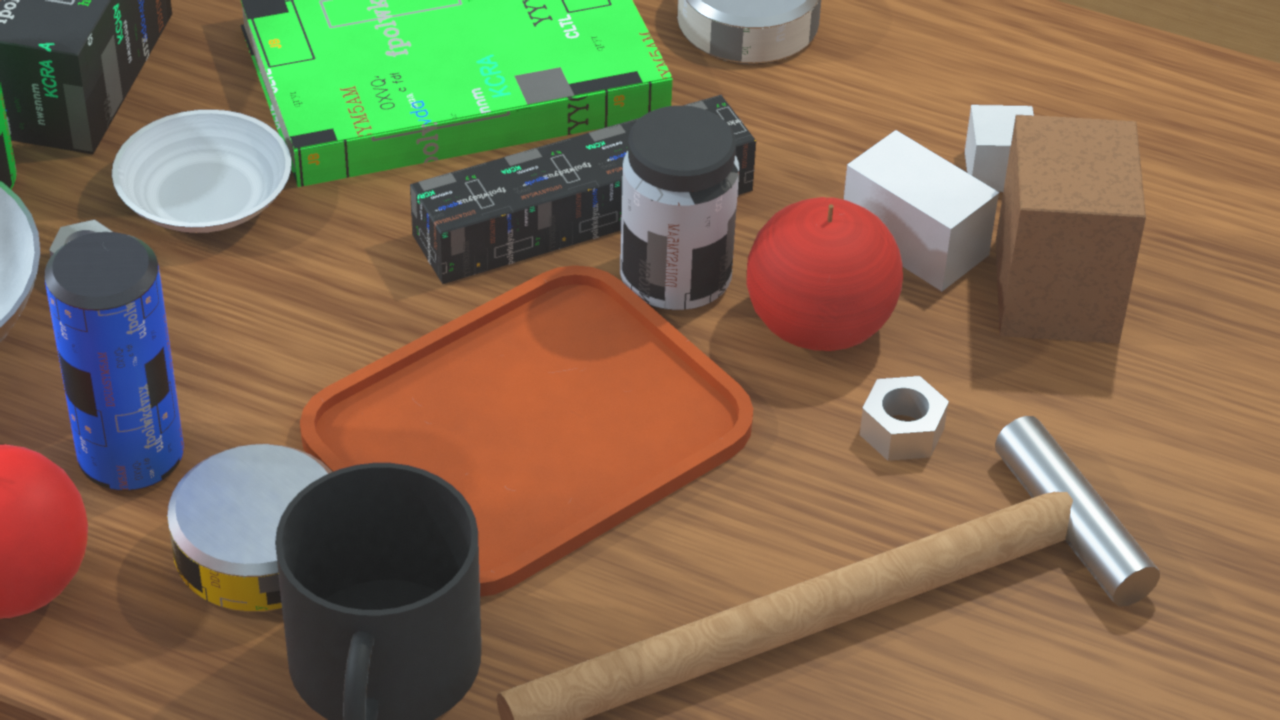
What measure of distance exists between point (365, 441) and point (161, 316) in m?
0.137

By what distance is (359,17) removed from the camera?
62.54 inches

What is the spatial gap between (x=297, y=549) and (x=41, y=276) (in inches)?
11.57

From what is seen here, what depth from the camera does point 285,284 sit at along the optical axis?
1.469 m

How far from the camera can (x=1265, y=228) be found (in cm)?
151.9

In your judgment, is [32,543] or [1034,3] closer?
[32,543]

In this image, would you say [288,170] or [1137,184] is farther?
[288,170]

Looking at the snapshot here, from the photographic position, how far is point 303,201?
1516 millimetres

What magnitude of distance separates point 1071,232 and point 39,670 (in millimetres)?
558

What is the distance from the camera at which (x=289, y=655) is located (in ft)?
4.150

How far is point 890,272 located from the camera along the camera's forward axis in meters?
1.405

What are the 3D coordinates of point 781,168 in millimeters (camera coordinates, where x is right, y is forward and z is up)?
(80, 1545, 109)

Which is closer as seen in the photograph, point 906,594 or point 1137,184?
point 906,594

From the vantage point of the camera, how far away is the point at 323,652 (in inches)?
48.35

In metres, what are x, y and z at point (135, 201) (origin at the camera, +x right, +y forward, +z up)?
(-0.276, 1.492, 0.087)

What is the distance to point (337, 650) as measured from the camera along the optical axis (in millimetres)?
1222

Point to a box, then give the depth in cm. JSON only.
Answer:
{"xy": [1069, 228], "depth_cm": 139.5}

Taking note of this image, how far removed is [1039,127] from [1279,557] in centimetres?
25.9
